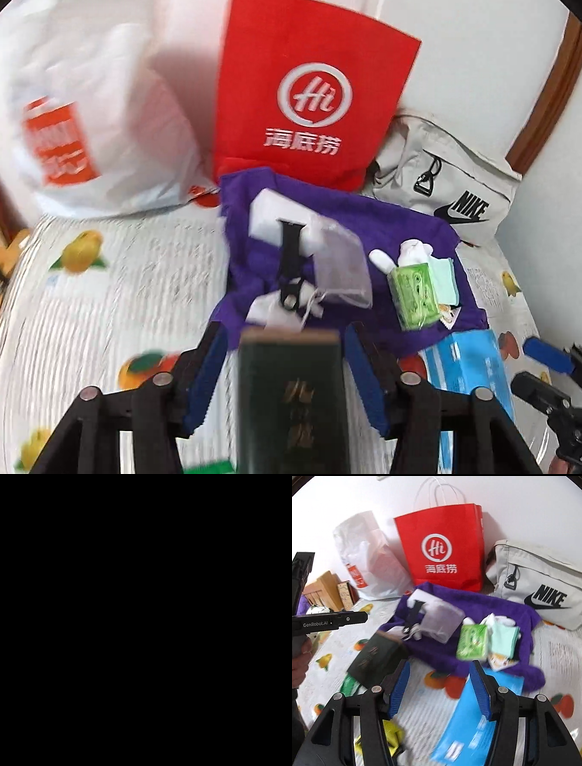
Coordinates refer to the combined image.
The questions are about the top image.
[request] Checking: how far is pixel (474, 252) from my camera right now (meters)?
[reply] approx. 0.44 meters
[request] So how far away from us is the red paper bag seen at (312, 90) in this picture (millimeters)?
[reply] approx. 273 millimeters
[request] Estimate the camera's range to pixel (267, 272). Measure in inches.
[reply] approx. 11 inches
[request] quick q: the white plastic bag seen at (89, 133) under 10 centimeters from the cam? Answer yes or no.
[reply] no
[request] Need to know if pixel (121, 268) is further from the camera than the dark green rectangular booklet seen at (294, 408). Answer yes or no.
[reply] yes
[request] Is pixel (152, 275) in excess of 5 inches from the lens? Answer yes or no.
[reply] yes
